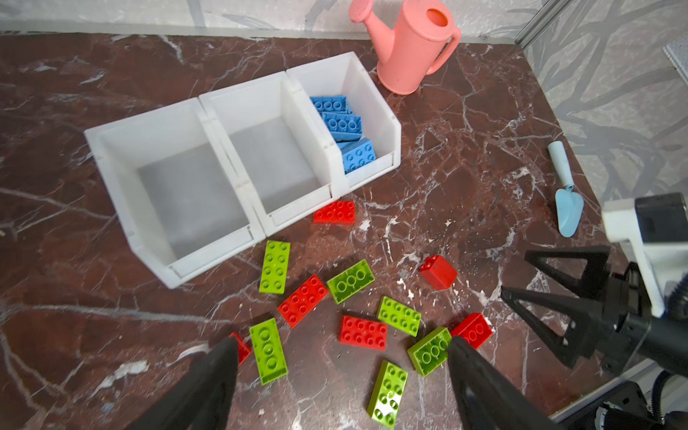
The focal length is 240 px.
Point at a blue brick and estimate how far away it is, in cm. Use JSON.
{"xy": [357, 153], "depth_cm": 36.3}
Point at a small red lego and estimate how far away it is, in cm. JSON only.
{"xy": [435, 269], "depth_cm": 36.5}
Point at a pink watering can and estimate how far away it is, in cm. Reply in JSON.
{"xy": [409, 47], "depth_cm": 40.4}
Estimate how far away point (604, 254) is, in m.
0.273
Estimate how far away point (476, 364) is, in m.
0.076
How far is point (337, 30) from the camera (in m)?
0.523
